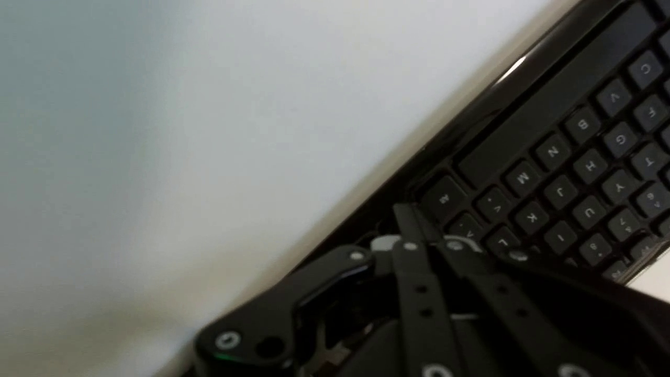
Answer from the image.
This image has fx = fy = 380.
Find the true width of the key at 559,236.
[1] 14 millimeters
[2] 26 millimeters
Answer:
1
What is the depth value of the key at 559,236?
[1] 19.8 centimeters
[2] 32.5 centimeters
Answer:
1
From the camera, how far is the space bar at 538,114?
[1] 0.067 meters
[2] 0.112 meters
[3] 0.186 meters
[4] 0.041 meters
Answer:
3
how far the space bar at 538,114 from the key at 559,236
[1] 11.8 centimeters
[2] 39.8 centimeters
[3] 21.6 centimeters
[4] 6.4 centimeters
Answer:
4
